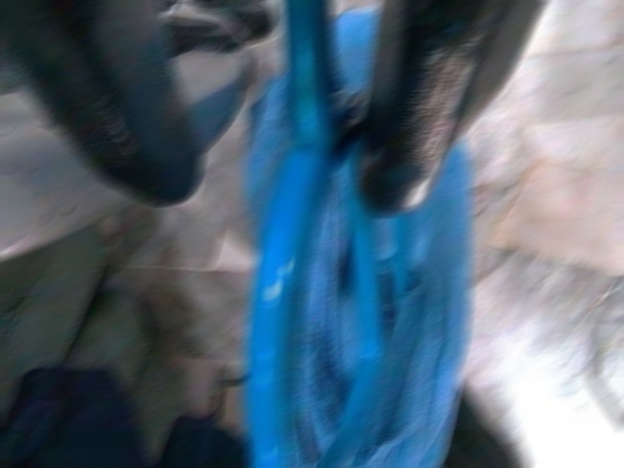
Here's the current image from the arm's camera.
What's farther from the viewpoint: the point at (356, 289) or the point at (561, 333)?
the point at (561, 333)

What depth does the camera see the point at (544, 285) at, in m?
~1.069 m

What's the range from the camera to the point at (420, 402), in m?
~0.165 m

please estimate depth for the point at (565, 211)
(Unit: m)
~0.960 m

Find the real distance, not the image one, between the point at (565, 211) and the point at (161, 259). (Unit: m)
~0.854 m

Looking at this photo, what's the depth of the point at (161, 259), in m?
~1.092 m

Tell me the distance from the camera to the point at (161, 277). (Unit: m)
~1.124 m

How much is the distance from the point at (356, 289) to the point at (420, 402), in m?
~0.047 m

